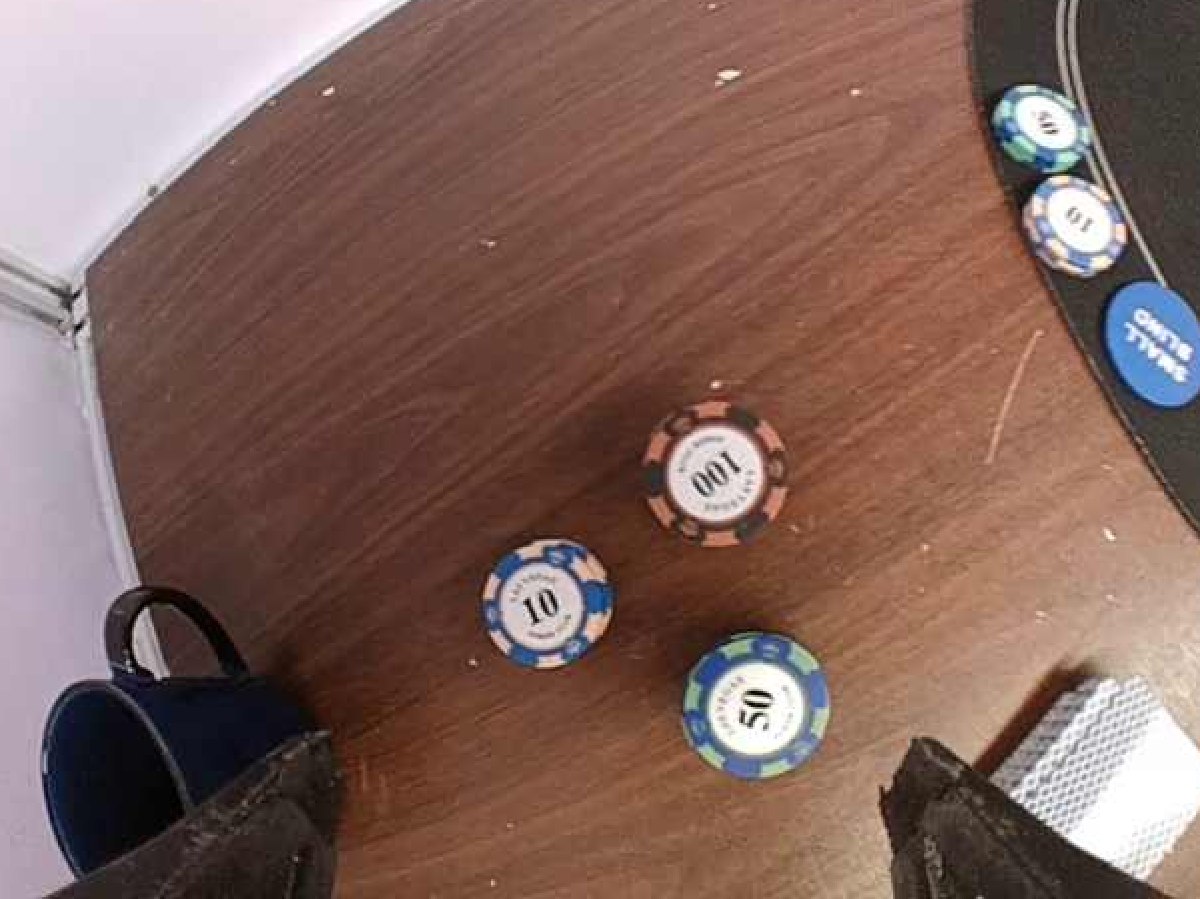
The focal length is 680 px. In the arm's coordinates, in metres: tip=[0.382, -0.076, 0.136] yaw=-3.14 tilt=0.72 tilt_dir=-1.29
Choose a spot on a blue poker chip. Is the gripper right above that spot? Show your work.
Blue poker chip: pixel (758, 697)
Going straight down, the gripper lands at: (686, 710)
Offset right in the picture ≈ 0.020 m
Offset up in the picture ≈ 0.003 m
Picture right, in the arm's axes = (cos(yaw), sin(yaw)) = (cos(-3.14), sin(-3.14)) = (-1.000, -0.002)
Picture up, in the arm's axes = (-sin(yaw), cos(yaw)) = (0.002, -1.000)
Move = offset right * picture right + offset up * picture up = 0.020 * (-1.000, -0.002) + 0.003 * (0.002, -1.000) = (-0.020, -0.003) m
Goal = tip + move = (0.382, -0.076) + (-0.020, -0.003) = (0.362, -0.079) m
Distance to move = sqrt((-0.020)^2 + (-0.003)^2) = 0.02022 m
Lined up (within 0.02 m)? 0.02022 >= 0.02, so no
